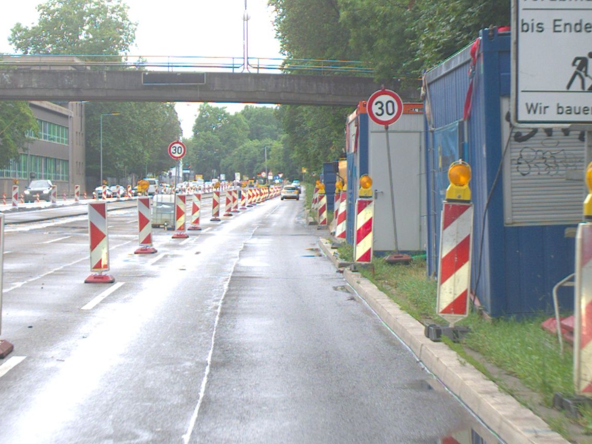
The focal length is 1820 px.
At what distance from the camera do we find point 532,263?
56.5ft

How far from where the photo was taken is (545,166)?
679 inches

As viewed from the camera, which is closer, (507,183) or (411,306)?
(507,183)

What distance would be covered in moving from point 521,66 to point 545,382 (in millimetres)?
5311

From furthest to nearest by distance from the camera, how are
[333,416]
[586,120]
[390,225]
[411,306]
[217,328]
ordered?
[390,225] > [411,306] > [217,328] > [586,120] > [333,416]

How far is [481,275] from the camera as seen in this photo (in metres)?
16.5

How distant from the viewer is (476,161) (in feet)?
62.4

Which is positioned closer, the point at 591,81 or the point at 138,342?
the point at 591,81

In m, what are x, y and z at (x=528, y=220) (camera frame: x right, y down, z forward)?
(2.19, -0.01, 17.24)

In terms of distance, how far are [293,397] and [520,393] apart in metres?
1.87

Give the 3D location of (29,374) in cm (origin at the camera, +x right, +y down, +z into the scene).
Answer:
(-212, 121, 1446)

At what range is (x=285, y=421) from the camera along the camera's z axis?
1182cm

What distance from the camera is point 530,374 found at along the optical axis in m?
13.4

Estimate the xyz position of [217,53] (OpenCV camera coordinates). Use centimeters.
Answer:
(-308, -654, 7085)

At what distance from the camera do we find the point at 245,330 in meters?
18.9

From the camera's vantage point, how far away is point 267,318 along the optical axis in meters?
20.6

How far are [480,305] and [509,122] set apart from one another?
6.12ft

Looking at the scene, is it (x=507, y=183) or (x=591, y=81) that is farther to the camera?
(x=507, y=183)

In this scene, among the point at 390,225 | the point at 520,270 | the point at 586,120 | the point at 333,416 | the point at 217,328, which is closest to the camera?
the point at 333,416

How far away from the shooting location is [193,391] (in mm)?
13454

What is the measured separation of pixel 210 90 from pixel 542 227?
5393cm

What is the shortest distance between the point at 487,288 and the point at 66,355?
476cm

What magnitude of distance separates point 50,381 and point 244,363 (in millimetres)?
2185
